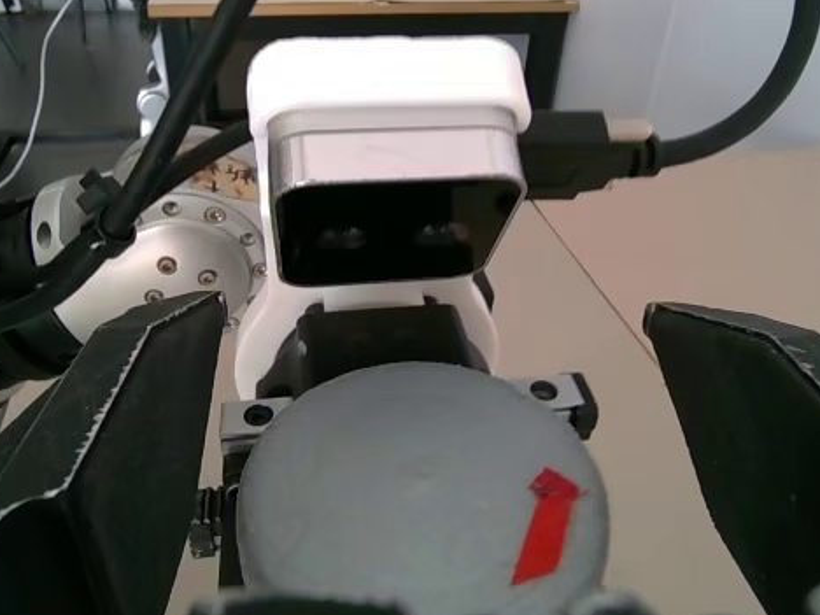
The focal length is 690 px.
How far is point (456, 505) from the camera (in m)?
0.086
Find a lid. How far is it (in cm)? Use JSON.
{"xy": [421, 501], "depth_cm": 8.7}
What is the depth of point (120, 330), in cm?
7.8
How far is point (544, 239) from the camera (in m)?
0.587
